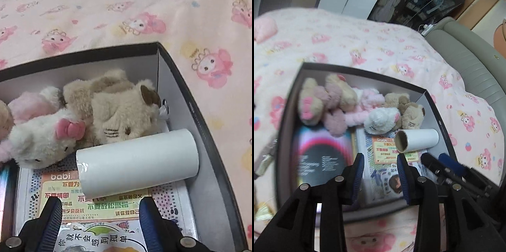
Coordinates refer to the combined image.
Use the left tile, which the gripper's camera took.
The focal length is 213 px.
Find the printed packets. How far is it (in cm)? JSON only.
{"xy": [103, 242], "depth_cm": 17.0}
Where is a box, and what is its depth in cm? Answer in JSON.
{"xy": [203, 131], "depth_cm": 14.6}
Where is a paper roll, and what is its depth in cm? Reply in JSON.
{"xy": [138, 162], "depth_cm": 16.6}
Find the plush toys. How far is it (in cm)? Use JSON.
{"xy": [48, 131], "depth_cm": 18.5}
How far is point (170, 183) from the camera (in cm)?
19.1
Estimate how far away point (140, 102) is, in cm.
18.7
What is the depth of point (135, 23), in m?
0.332
